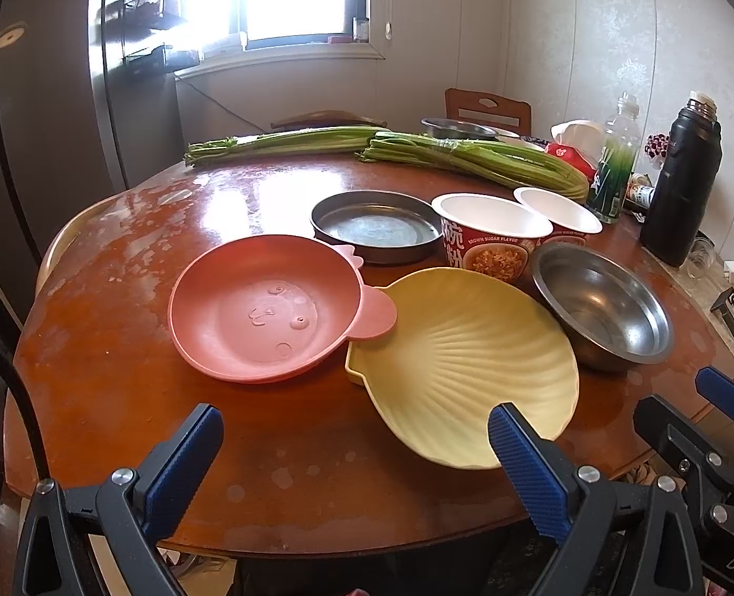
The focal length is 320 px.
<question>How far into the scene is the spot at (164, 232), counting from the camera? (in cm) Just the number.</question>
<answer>33.8</answer>
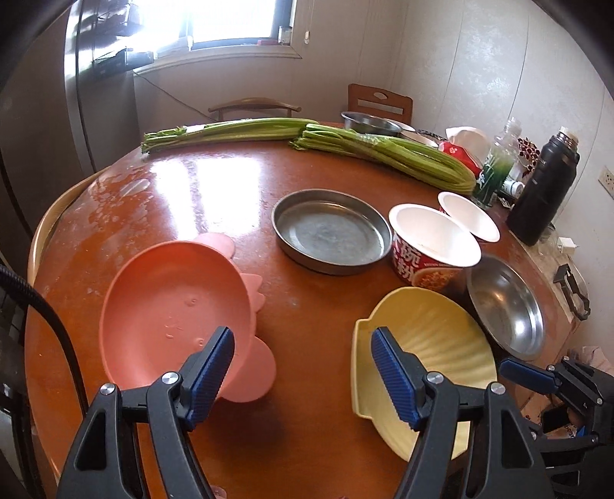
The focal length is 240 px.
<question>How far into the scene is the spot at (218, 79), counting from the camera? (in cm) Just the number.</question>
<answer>88.2</answer>
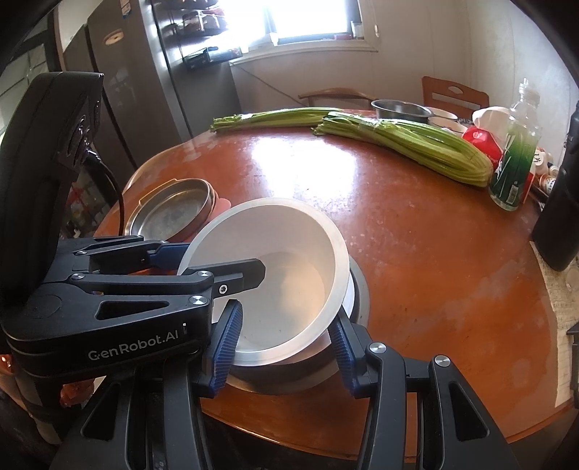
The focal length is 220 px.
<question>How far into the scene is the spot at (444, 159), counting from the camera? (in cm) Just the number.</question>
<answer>29.0</answer>
